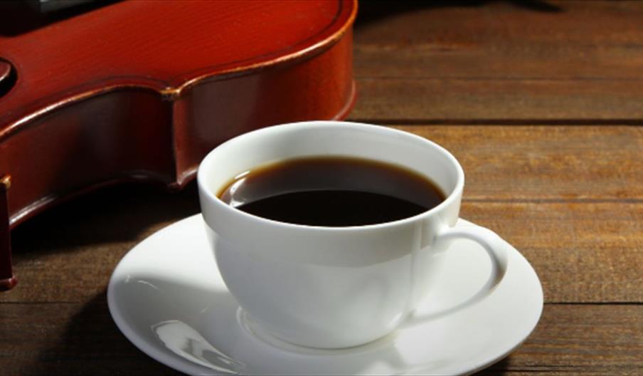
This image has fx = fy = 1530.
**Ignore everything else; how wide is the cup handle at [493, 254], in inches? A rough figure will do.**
roughly 1in

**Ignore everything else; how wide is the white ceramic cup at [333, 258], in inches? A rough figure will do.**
roughly 4in

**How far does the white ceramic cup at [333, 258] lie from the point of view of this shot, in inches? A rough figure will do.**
Roughly 19in.

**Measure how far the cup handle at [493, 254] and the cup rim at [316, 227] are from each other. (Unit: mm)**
Around 63mm.

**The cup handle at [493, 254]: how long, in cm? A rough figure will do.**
Roughly 4cm at its longest.

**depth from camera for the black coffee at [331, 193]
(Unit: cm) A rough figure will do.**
It's about 55cm away.

